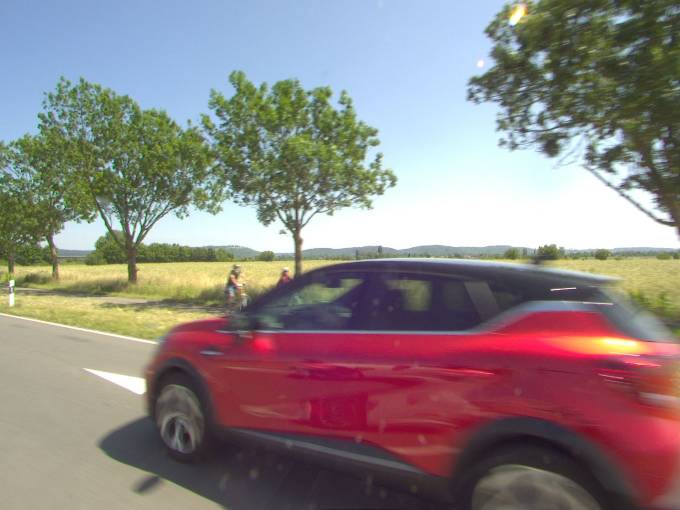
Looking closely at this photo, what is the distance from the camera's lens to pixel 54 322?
1171 cm

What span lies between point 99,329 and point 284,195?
8366 mm

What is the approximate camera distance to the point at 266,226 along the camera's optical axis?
71.7 ft

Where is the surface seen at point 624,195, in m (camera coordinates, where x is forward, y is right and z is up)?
(11.81, 8.31, 1.67)

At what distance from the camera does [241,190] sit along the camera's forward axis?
2019 centimetres

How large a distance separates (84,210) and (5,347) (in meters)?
32.0

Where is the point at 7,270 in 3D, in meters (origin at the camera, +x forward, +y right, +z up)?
(46.93, -35.67, -1.69)

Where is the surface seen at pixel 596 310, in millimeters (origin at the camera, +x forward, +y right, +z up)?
(1953, 1240, -256)

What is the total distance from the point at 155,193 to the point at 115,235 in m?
3.56

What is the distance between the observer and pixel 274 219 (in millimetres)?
21804

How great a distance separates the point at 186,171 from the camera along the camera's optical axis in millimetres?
27683

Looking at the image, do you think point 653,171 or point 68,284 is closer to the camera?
point 653,171

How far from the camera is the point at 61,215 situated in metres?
38.8

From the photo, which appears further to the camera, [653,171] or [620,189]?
[620,189]

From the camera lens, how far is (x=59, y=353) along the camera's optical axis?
7.44 meters

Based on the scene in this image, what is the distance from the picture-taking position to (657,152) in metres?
10.1

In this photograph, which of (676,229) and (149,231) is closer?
(676,229)

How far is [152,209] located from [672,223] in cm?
2513

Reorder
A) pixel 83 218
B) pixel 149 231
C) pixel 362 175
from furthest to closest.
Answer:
pixel 83 218 > pixel 149 231 > pixel 362 175

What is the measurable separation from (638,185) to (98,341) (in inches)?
559

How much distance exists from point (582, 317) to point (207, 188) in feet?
95.1

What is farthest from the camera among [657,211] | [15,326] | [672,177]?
[657,211]

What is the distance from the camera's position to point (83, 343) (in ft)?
28.1
